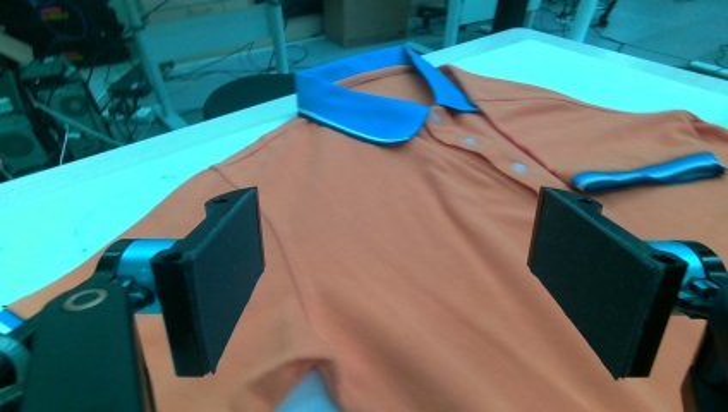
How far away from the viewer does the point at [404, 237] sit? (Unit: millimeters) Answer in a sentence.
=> From where the picture was taken, the point at [404, 237] is about 245 mm away.
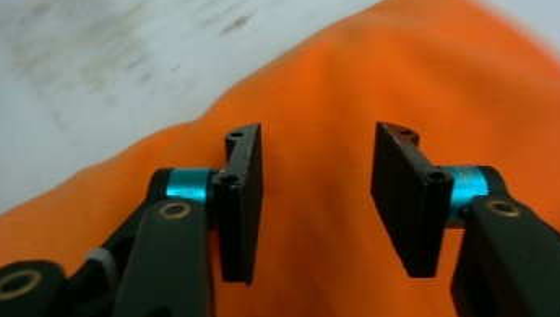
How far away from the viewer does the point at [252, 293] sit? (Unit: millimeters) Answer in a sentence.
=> From where the picture was taken, the point at [252, 293] is about 122 mm away.
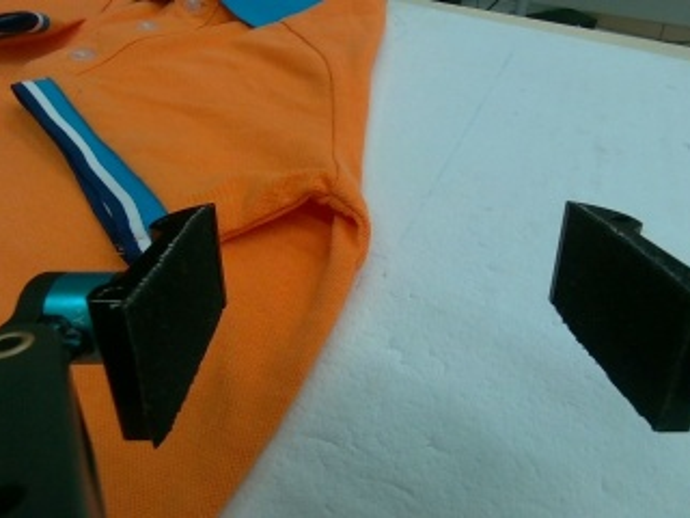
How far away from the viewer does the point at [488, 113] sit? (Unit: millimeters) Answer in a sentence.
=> From where the picture was taken, the point at [488, 113] is about 240 mm away.
